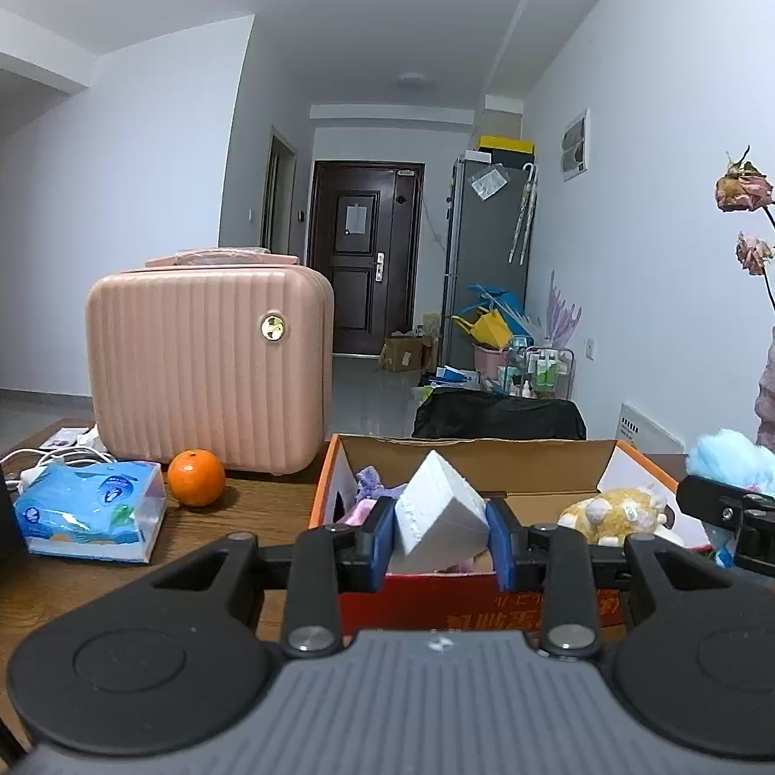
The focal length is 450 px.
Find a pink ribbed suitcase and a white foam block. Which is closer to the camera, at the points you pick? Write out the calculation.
Pink ribbed suitcase: pixel (211, 348), depth: about 42.2 cm
White foam block: pixel (440, 515), depth: about 12.5 cm
Comparison: 12.5 < 42.2
Closer: white foam block
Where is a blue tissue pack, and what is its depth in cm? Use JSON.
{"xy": [102, 510], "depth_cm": 28.2}
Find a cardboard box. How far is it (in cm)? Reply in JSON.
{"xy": [542, 477], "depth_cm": 49.5}
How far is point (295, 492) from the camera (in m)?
0.46
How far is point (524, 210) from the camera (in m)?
2.80
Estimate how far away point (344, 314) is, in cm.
465.6
